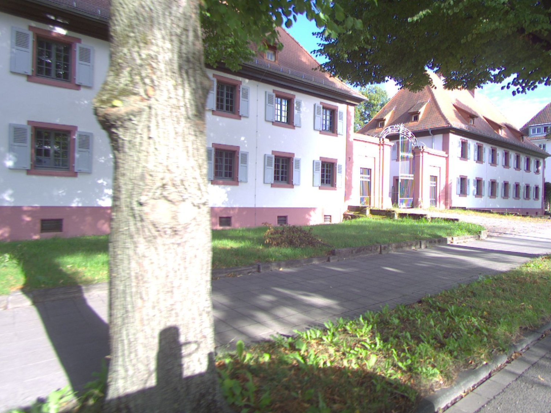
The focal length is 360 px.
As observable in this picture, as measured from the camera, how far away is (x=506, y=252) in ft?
29.7

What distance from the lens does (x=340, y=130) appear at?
20.5m

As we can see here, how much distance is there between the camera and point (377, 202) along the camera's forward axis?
2312 cm

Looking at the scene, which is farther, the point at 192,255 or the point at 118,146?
the point at 118,146

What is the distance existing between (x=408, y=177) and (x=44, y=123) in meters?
22.0

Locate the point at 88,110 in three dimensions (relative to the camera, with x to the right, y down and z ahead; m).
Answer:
(-6.52, -3.22, 13.06)

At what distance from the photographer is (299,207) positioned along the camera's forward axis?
1887 cm

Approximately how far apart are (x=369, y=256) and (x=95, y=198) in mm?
10006

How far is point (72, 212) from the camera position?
42.1ft

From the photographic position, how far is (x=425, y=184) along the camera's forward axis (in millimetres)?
26052

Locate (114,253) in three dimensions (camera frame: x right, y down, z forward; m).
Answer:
(-3.22, 0.90, 7.56)

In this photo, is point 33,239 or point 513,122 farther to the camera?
point 513,122

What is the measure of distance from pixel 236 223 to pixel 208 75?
14583 mm

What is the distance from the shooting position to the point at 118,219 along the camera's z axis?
13676mm

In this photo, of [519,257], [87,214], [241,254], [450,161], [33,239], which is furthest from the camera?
[450,161]

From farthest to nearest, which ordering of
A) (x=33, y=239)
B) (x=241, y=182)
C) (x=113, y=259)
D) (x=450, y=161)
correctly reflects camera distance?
(x=450, y=161) → (x=241, y=182) → (x=33, y=239) → (x=113, y=259)

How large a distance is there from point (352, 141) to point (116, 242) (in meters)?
15.2

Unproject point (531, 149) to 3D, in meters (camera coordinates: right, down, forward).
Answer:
(27.65, -5.87, 37.61)

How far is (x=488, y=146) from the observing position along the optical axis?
32092mm

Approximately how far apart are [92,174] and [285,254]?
29.2 ft

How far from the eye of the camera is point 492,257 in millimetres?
8156

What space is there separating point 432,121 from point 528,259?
77.4 ft
